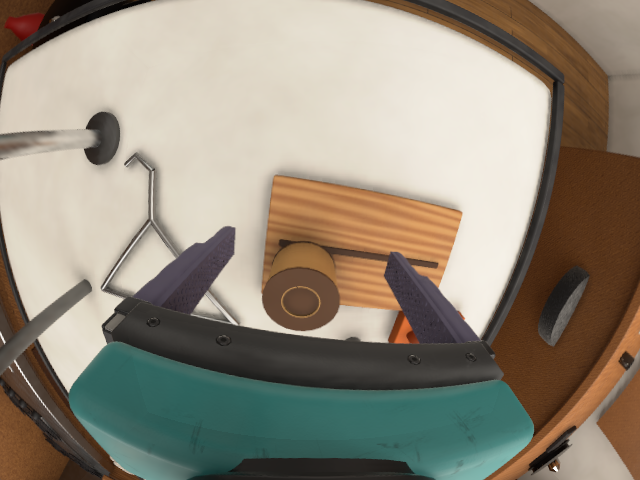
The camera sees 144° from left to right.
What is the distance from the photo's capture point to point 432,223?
27.1cm

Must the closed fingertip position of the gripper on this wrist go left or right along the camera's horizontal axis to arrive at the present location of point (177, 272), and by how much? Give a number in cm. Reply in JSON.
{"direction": "left", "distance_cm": 6.5}

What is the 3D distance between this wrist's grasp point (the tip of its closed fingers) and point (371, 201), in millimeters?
95

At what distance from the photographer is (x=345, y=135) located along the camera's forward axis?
25.0 cm

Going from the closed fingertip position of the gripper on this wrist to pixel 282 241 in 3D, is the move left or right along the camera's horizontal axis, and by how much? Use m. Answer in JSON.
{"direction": "left", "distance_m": 0.033}

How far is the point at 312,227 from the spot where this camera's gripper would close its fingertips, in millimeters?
66

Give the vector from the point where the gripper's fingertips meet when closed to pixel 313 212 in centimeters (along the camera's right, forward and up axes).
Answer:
(0.0, 5.6, 3.9)

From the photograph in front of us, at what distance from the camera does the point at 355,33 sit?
210 mm

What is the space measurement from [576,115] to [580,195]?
32.47 inches

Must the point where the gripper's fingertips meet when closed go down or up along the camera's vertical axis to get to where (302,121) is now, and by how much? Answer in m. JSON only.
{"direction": "up", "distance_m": 0.133}

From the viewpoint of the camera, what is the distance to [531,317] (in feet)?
3.40

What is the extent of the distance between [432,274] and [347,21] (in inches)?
12.34

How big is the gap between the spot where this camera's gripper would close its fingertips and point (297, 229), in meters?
0.07

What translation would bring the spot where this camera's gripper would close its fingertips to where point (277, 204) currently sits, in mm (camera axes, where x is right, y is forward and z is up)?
(-38, 52, 47)

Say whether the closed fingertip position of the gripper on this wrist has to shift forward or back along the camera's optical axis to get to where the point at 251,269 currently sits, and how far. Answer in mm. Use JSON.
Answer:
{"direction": "forward", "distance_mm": 89}

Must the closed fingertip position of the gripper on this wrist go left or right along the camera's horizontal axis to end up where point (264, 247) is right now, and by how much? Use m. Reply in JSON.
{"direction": "left", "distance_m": 0.057}

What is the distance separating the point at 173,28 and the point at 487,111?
39.5cm

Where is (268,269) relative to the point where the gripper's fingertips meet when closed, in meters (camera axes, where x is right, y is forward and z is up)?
(-0.052, 0.076, -0.023)

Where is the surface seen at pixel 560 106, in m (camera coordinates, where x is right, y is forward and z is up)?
(0.348, 0.213, 0.193)

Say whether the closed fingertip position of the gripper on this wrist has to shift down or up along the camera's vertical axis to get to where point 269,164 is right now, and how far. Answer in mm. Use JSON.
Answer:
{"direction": "up", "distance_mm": 90}
